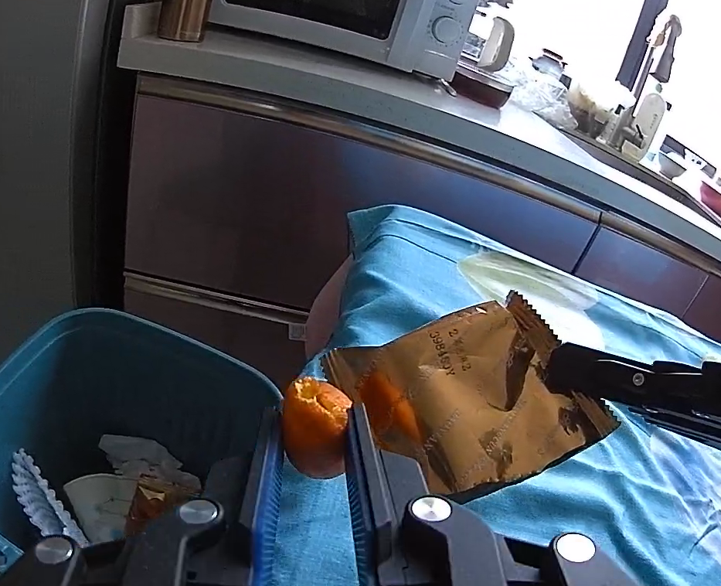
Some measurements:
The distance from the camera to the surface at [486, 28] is 91.5cm.
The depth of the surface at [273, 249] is 68.9cm.
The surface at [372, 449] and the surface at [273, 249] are 61.0cm apart.
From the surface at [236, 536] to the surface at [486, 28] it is 109.4cm.
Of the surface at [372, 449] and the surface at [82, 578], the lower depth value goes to the surface at [82, 578].
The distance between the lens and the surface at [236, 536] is 7.4cm.
